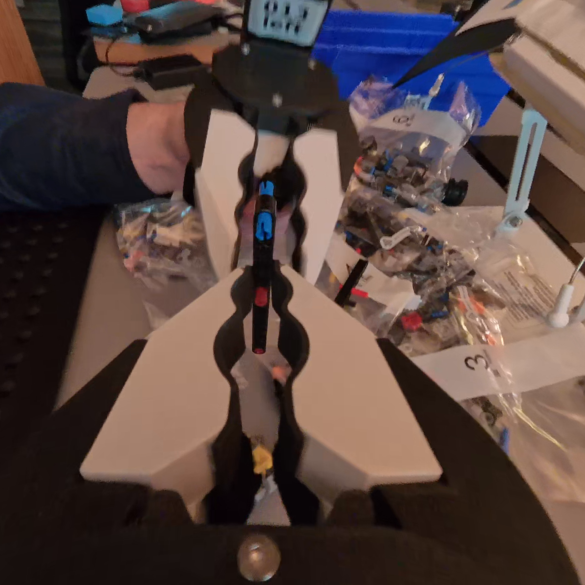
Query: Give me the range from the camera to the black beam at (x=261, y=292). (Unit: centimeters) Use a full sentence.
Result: The camera is separated from the black beam at (x=261, y=292) by 13.3 cm.
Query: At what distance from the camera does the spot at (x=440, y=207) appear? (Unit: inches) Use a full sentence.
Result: The estimated depth of the spot at (x=440, y=207) from the camera is 17.6 in.
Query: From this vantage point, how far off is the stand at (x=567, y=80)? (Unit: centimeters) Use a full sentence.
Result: In this image, the depth of the stand at (x=567, y=80) is roughly 26.3 cm.
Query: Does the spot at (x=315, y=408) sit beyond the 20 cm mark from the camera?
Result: No.
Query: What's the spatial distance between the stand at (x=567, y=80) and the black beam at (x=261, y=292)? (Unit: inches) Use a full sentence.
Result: From the stand at (x=567, y=80) to the black beam at (x=261, y=292) it is 10.6 in.
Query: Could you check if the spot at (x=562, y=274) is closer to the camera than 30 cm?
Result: No.
